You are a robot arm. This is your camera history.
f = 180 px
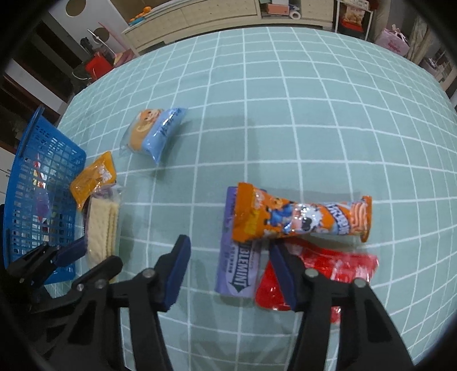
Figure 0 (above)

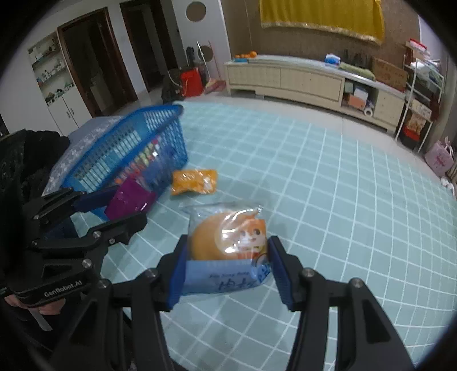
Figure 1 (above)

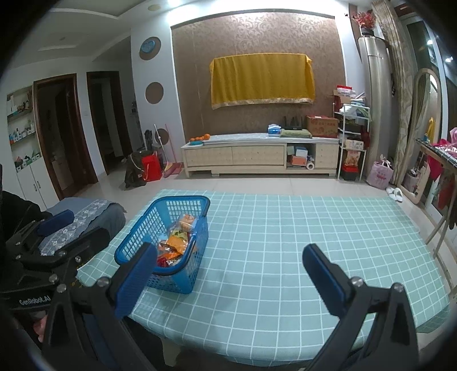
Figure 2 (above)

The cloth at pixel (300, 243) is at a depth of 457 millimeters.
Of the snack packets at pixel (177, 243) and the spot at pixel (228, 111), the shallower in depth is the snack packets at pixel (177, 243).
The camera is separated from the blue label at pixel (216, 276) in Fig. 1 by 91 millimeters.
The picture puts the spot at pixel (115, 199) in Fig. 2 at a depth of 1729 millimeters.
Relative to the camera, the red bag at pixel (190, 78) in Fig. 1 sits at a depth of 1592 millimeters.
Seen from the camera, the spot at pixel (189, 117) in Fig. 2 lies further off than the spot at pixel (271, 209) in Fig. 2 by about 1354 millimeters.
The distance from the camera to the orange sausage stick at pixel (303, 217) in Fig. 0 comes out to 98 millimeters.
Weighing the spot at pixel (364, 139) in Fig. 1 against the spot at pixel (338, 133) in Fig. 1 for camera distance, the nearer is the spot at pixel (338, 133) in Fig. 1.
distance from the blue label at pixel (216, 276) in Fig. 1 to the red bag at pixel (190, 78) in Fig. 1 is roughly 2032 millimeters
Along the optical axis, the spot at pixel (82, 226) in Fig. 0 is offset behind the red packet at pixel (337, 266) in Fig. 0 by 73 millimeters.
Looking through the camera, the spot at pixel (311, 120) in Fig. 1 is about 1149 millimeters away.
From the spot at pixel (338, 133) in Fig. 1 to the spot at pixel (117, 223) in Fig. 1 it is 481 millimeters.
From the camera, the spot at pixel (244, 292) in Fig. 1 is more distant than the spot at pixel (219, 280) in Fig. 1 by 110 millimeters.
